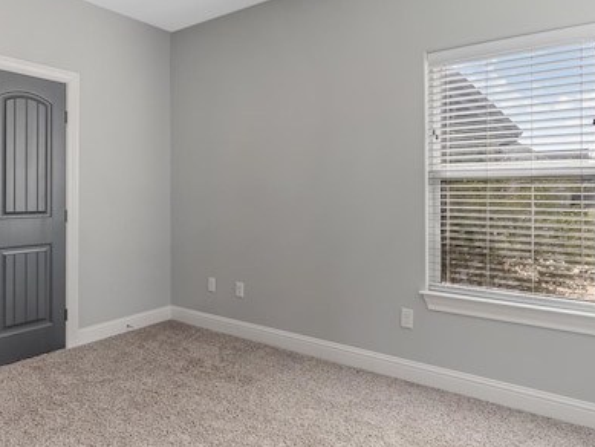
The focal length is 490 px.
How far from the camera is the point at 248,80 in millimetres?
3793

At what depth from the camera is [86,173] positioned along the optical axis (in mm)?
3607

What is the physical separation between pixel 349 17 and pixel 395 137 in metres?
0.88

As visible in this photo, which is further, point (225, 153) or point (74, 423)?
point (225, 153)

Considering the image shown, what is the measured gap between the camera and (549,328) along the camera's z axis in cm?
275

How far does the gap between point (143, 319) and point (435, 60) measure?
119 inches

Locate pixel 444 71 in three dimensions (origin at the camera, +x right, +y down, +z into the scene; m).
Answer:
(0.86, -0.91, 2.99)

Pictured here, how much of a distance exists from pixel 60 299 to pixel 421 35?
305cm

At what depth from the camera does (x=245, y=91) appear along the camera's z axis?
3817mm

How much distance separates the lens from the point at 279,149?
366 cm

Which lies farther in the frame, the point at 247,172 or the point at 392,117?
the point at 247,172

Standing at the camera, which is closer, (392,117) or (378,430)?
(378,430)

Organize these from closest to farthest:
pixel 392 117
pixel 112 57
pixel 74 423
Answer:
1. pixel 74 423
2. pixel 392 117
3. pixel 112 57

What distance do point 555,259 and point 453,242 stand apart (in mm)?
525

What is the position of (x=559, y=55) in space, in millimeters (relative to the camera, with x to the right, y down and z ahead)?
(1335, -872, 2652)

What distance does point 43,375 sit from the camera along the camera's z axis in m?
3.01

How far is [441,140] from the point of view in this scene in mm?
3032

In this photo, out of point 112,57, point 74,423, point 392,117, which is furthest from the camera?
point 112,57

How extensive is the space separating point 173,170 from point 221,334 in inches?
58.8

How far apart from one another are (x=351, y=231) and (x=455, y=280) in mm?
700

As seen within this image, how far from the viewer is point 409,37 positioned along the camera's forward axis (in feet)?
10.00

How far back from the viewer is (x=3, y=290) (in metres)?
3.12

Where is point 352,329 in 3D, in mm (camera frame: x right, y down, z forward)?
(351, 700, 3398)
